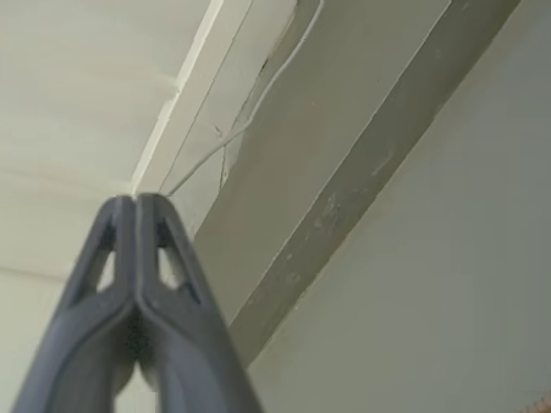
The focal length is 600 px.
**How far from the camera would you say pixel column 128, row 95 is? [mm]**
1031 millimetres.

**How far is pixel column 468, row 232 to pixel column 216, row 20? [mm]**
378 millimetres.

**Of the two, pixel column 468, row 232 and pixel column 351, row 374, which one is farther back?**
Pixel column 351, row 374.

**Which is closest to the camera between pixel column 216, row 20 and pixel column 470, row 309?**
Pixel column 470, row 309.

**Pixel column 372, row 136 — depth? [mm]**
763 millimetres.

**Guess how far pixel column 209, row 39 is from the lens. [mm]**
773 millimetres.

